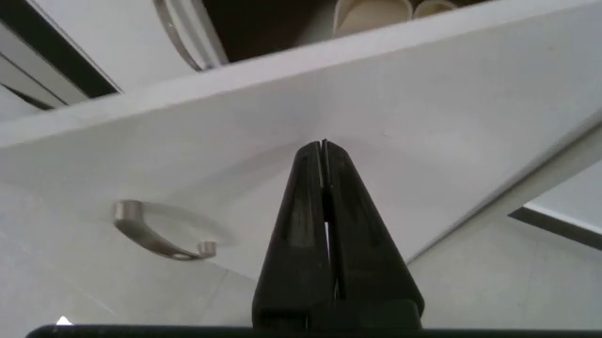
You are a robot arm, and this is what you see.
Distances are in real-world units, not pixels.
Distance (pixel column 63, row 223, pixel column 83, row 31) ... 943 millimetres
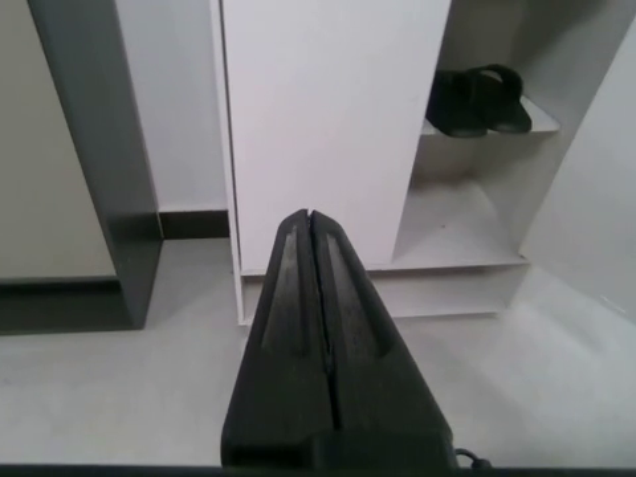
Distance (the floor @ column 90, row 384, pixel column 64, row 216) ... 275 millimetres
